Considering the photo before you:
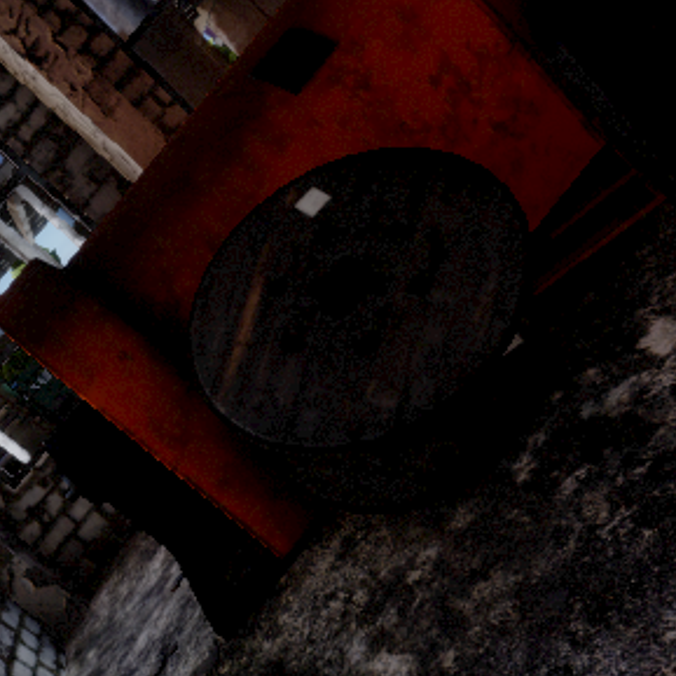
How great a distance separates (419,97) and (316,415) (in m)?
2.44

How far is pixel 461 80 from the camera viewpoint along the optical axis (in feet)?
16.1

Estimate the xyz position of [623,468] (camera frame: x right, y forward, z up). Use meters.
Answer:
(1.02, 2.86, -0.50)

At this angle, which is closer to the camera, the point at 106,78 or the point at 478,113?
the point at 478,113

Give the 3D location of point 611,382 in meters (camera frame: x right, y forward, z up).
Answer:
(1.12, 3.35, -0.22)

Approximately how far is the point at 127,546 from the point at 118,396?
4.61 metres

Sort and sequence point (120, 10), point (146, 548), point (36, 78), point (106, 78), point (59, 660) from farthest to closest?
point (120, 10), point (106, 78), point (36, 78), point (146, 548), point (59, 660)

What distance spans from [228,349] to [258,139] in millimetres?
1663

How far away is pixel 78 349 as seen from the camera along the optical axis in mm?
4026

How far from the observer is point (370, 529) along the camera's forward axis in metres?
3.94

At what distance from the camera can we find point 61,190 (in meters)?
8.27

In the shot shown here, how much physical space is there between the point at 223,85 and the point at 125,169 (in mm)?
3566

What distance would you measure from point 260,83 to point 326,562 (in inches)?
114

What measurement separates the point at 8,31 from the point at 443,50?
472 cm

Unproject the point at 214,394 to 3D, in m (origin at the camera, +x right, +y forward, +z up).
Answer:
(-0.58, 3.37, -0.27)

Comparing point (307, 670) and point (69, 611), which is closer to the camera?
point (307, 670)

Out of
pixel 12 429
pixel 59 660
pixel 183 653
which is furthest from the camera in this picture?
pixel 12 429

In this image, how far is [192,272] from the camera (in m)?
4.37

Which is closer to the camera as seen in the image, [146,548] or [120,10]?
[146,548]

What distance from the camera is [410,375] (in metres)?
3.08

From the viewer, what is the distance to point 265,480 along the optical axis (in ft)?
13.7

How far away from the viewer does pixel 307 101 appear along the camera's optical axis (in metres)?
4.71

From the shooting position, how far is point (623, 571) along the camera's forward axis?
8.03 ft
